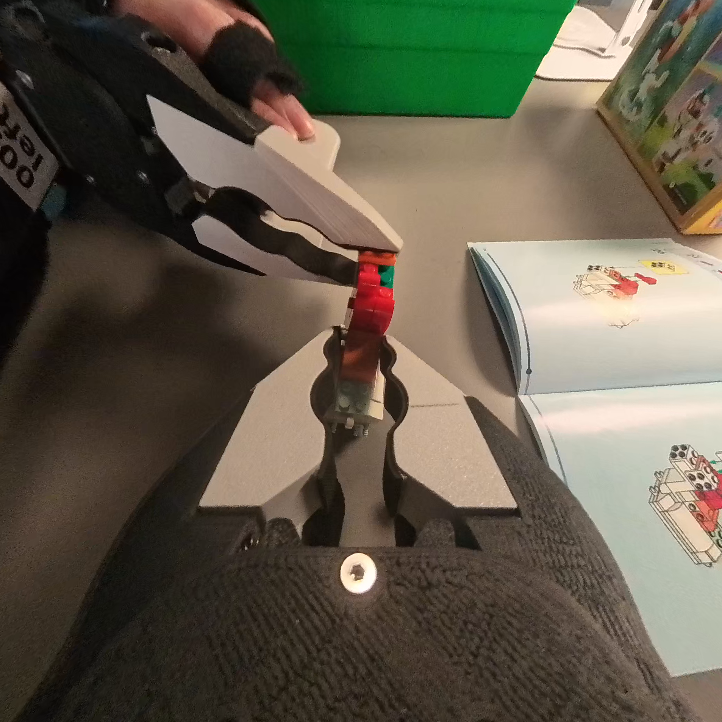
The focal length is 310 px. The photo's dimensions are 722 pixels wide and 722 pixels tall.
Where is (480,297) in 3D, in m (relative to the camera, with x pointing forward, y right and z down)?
(0.214, 0.085, -0.045)

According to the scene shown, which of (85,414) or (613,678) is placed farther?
(85,414)

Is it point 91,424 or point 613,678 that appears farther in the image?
point 91,424

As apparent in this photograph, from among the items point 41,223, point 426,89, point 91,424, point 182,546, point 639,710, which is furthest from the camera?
point 426,89

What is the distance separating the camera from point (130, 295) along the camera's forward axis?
0.201m

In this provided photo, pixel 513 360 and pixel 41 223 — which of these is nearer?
pixel 513 360

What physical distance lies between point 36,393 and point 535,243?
0.341 meters

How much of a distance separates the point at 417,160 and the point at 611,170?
0.611 feet

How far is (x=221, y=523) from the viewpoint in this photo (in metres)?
0.062

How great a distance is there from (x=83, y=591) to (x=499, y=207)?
13.87 inches

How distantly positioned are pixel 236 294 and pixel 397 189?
0.538 ft

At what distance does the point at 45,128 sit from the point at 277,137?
0.363 ft

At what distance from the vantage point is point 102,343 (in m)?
0.184

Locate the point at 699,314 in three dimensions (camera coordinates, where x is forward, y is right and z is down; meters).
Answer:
(0.185, 0.207, -0.029)

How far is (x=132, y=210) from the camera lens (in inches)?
6.24

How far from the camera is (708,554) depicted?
0.146 m

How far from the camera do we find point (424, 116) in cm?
31.8

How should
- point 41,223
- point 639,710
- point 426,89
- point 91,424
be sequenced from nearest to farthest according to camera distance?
point 639,710 → point 91,424 → point 41,223 → point 426,89

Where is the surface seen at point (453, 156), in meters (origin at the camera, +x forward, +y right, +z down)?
(0.287, 0.088, -0.194)

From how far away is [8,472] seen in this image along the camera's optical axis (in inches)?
5.93

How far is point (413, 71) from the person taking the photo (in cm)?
27.8

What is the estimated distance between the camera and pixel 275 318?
198mm

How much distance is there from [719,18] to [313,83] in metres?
0.315
